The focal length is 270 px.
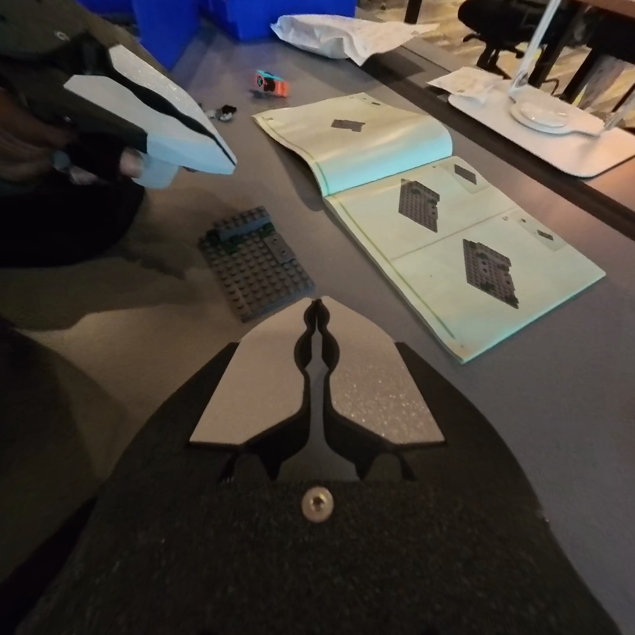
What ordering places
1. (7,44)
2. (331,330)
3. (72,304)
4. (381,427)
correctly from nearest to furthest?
1. (381,427)
2. (331,330)
3. (7,44)
4. (72,304)

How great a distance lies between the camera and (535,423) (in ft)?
0.563

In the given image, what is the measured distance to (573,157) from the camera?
1.072 feet

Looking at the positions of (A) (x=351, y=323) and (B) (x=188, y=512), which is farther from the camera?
(A) (x=351, y=323)

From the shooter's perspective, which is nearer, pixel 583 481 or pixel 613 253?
pixel 583 481

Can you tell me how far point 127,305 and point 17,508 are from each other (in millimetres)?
127

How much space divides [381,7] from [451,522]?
4710 millimetres

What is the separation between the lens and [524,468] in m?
0.159

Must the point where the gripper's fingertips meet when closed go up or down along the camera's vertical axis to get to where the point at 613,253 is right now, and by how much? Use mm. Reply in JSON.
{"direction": "up", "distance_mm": 51}

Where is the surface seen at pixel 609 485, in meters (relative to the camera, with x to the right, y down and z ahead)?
(0.170, 0.098, 0.156)

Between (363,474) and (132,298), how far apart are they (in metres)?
0.206

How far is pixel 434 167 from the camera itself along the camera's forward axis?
0.299 m

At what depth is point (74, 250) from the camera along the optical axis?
8.54 inches

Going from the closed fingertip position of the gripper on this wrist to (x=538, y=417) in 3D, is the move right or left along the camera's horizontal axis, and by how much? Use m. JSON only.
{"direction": "right", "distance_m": 0.143}

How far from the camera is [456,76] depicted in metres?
0.428

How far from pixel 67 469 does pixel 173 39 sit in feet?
1.873

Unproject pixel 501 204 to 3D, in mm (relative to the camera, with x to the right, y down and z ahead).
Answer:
(191, -117, 277)

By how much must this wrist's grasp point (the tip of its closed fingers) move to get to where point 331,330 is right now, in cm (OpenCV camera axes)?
(0.5, 1.4, -4.2)

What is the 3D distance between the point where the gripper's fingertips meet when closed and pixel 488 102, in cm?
46.4

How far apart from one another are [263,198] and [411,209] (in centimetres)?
15.0

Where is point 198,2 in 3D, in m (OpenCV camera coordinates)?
(-0.215, -0.573, 0.484)

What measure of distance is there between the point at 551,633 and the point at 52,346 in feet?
0.861

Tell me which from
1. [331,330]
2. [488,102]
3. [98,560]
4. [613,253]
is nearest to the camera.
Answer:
[98,560]

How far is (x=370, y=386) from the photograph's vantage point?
0.258 feet

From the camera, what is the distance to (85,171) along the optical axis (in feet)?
0.639

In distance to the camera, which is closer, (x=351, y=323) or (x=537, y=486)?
(x=351, y=323)

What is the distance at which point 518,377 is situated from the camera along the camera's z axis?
0.186 m
